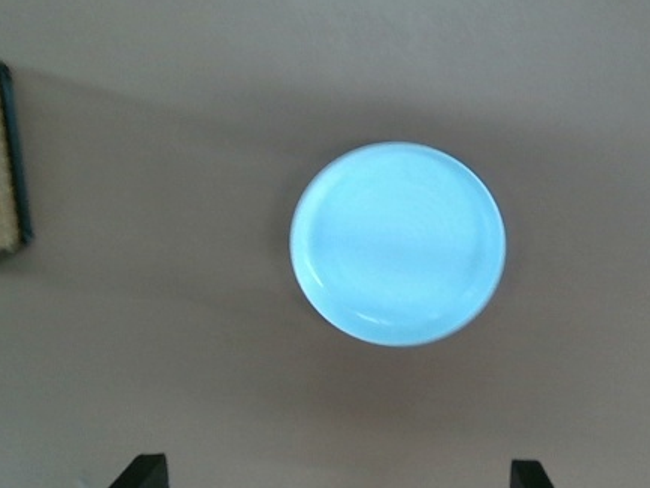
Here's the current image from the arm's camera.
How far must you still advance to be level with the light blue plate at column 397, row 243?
Around 363mm.
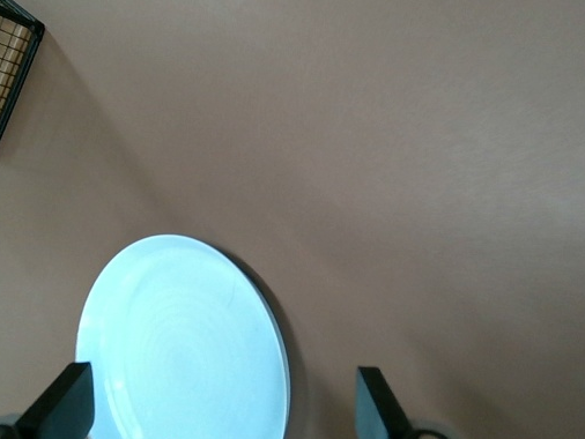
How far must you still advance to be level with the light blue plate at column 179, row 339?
Around 142mm.
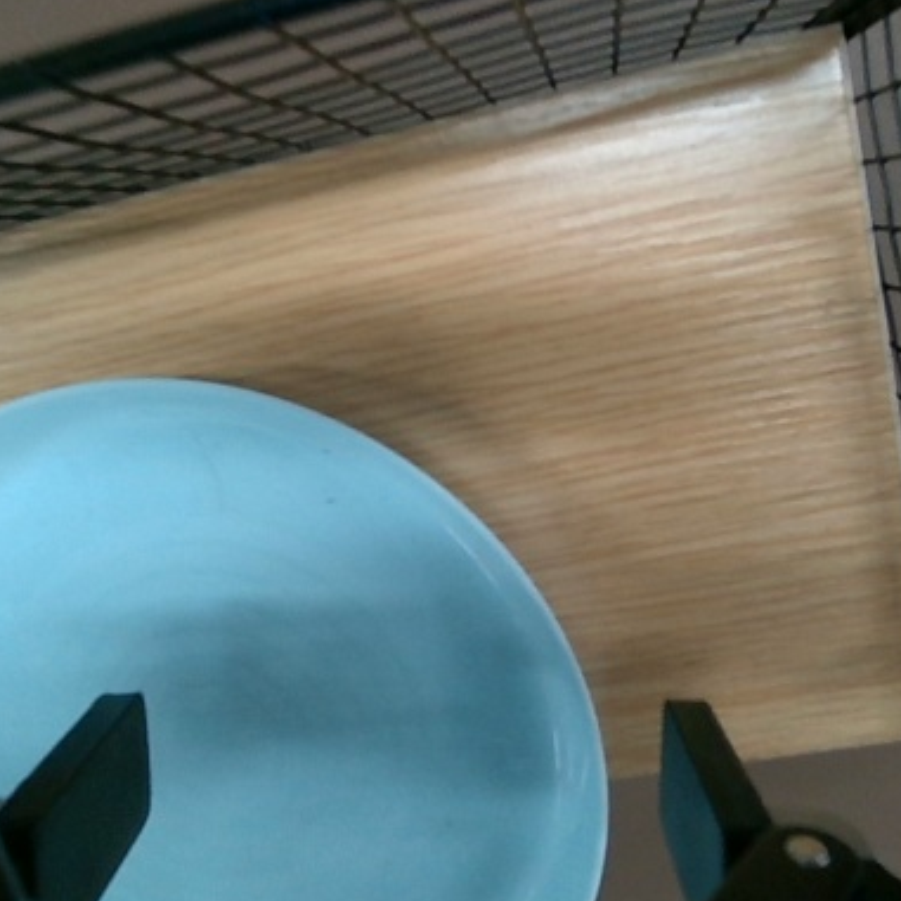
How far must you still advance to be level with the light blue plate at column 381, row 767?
Around 44mm.
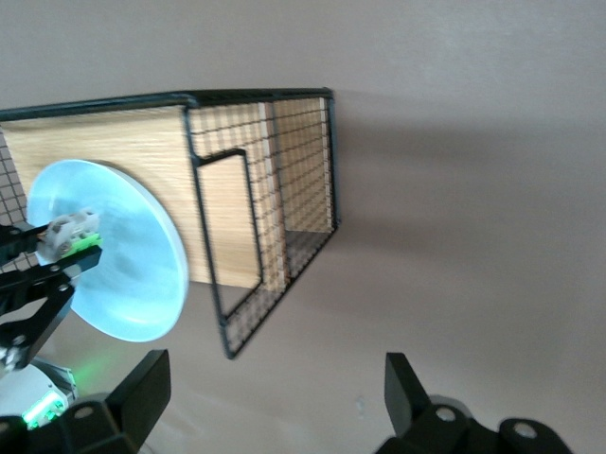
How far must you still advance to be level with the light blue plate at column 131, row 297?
Around 205mm.
